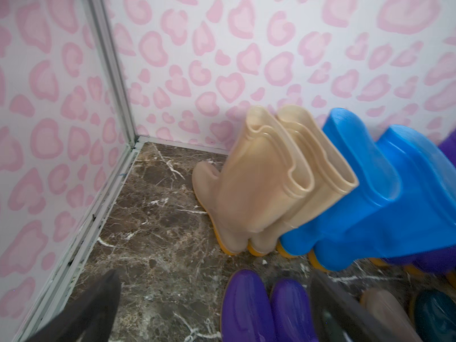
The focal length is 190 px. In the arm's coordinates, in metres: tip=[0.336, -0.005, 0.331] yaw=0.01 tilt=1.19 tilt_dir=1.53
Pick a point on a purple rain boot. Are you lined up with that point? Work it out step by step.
Purple rain boot: at (246, 312)
Going straight down, the gripper lands at: (191, 330)
Gap right in the image: about 0.088 m
Gap up in the image: about 0.019 m
Image right, in the arm's axes = (cos(yaw), sin(yaw)) = (cos(0.01), sin(0.01)) = (1.000, 0.010)
Image up, in the arm's axes = (-sin(yaw), cos(yaw)) = (-0.010, 1.000)
Move = gap right * image right + gap up * image up = 0.088 * (1.000, 0.010) + 0.019 * (-0.010, 1.000) = (0.088, 0.020) m
New position = tip + move = (0.336, -0.005) + (0.088, 0.020) = (0.424, 0.015) m
Length of the move = sqrt(0.088^2 + 0.020^2) = 0.090 m
Lined up (within 0.02 m)? 0.090 >= 0.02, so no
